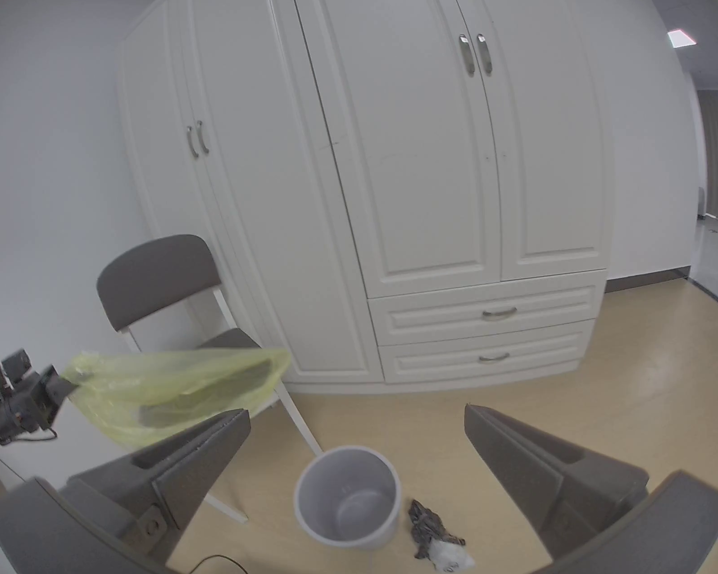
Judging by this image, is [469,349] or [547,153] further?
[469,349]

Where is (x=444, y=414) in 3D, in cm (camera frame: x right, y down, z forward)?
(30.7, 44.9, 73.8)

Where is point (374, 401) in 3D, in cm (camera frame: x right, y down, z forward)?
(6.2, 45.2, 86.6)

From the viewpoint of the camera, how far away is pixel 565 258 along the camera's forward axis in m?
0.548

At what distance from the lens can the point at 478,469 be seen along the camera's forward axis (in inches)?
20.71

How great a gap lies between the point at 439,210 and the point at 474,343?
44.4 centimetres

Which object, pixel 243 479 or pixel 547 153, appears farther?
pixel 243 479

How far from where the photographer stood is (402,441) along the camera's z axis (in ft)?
2.238

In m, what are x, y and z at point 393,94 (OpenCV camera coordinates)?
(0.084, -0.455, 0.460)

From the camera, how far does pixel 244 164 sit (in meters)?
0.579

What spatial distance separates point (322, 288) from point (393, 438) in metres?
0.558

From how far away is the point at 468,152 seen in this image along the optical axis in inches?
19.40

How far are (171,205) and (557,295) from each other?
1319 mm

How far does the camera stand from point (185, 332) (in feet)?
3.370

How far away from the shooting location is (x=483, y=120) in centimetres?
45.2

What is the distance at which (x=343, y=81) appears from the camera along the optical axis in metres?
0.459

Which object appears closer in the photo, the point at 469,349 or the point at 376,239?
the point at 376,239

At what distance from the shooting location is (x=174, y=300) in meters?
0.603

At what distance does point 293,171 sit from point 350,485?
0.866 metres

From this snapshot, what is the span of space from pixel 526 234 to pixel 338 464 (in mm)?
767

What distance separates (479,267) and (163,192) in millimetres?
1072
